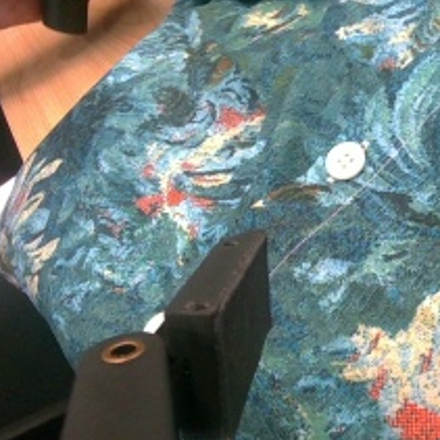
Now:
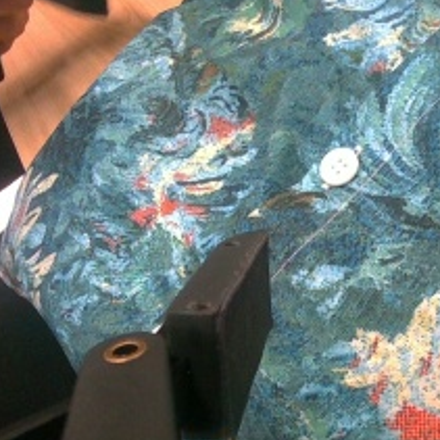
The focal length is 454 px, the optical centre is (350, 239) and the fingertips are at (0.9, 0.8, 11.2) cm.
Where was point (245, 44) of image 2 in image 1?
[259, 38]
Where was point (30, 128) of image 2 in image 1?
[30, 119]
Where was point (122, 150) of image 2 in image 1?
[130, 138]
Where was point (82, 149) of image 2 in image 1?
[89, 135]
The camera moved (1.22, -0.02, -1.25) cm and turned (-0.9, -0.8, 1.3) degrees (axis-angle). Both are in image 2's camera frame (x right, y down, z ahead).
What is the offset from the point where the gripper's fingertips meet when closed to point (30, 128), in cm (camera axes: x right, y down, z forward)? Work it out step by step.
Same point in image 1: (30, 119)
Lens distortion: small
Corrected for the turn = (30, 119) rotated by (0.9, 0.8, -1.3) degrees = (35, 120)
Disparity in y = 120 − 128 = -8 px, too small to triangulate
Depth by eye ≈ 26.4 cm
Right of the camera ≈ -18.8 cm
Down from the camera ≈ -6.5 cm
From the fingertips = (right, down, depth) − fingertips = (-18.8, -6.5, 26.4) − (0.9, 0.8, 11.2) = (-19.7, -7.3, 15.2) cm
Would the fingertips close on that exact spot? no
